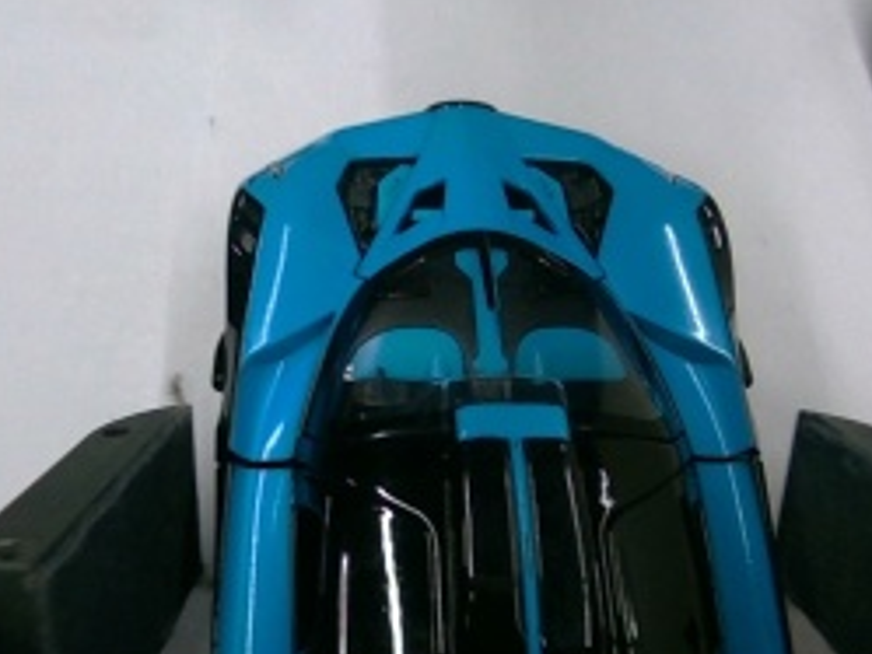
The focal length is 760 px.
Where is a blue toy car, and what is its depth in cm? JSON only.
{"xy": [502, 638], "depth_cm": 6.5}
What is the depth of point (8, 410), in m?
0.112
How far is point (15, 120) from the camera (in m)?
0.134
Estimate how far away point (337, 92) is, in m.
0.139
